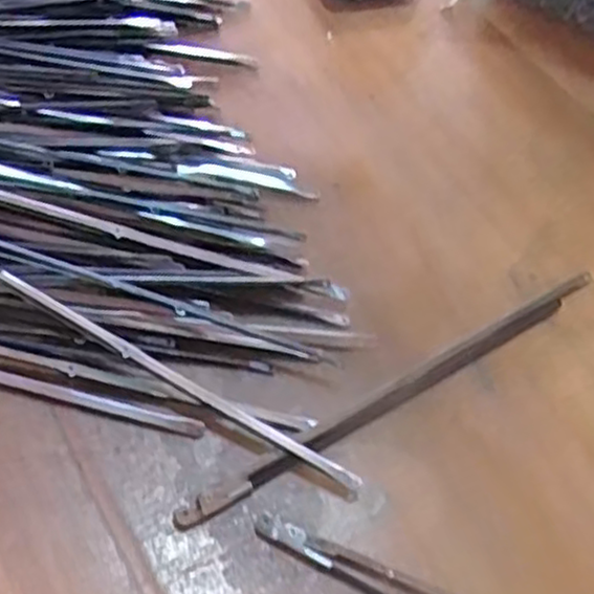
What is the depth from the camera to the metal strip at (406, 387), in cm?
28.3
